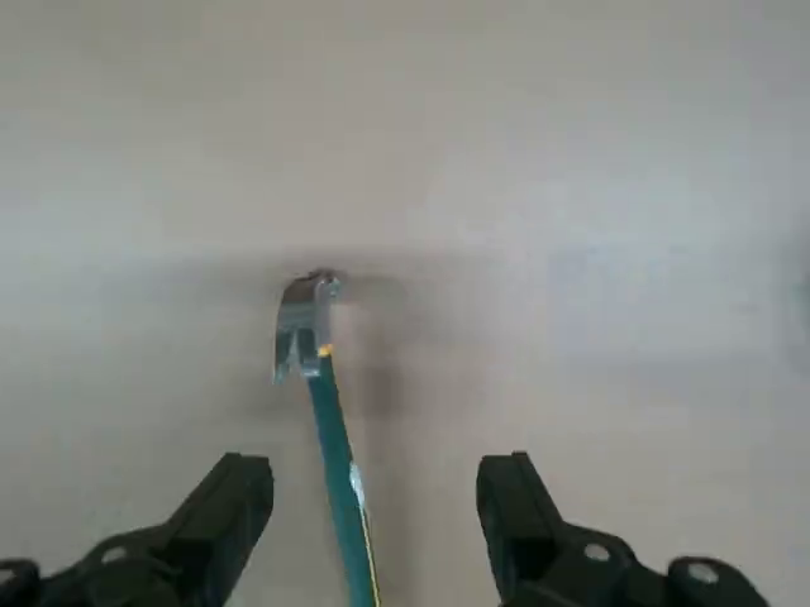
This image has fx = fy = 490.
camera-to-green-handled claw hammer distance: 0.28 meters
